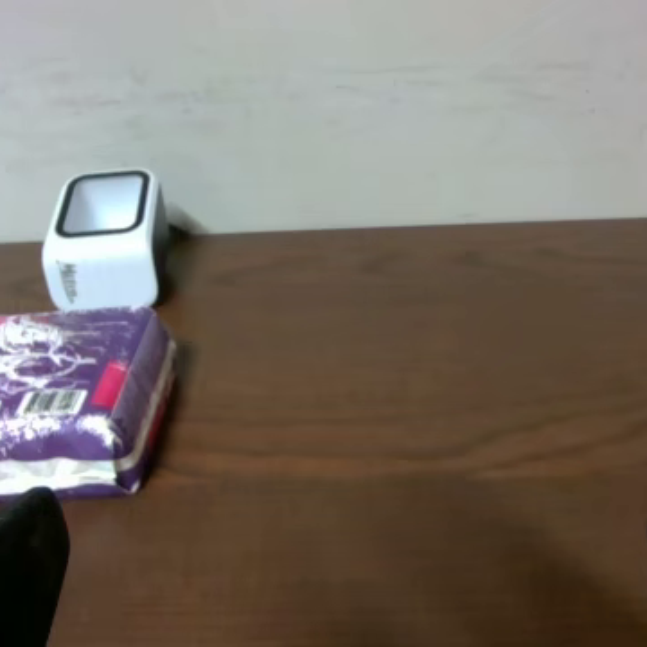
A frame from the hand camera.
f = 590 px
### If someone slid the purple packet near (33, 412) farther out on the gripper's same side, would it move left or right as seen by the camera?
left

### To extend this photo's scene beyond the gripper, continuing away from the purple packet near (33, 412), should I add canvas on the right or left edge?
right

